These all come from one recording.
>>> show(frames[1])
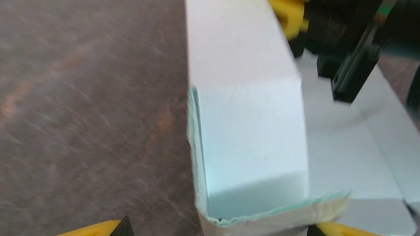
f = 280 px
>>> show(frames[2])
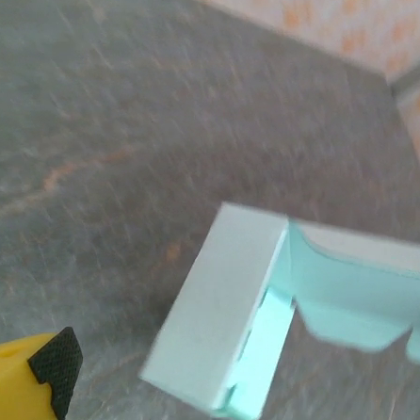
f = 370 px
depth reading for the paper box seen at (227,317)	17.5 centimeters
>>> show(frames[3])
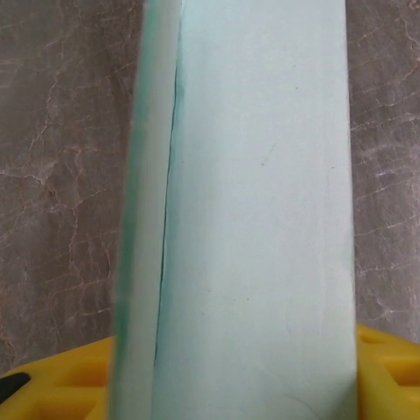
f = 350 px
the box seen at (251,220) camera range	7.1 centimeters
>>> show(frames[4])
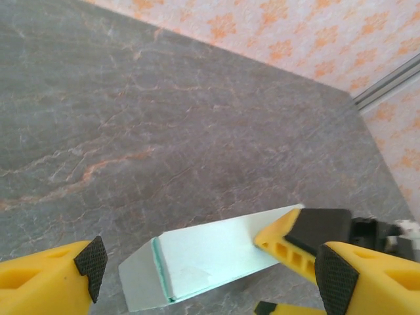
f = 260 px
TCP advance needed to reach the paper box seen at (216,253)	6.3 centimeters
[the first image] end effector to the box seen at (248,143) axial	0.9 centimeters
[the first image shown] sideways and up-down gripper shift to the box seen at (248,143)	0.9 centimeters right, then 2.9 centimeters up
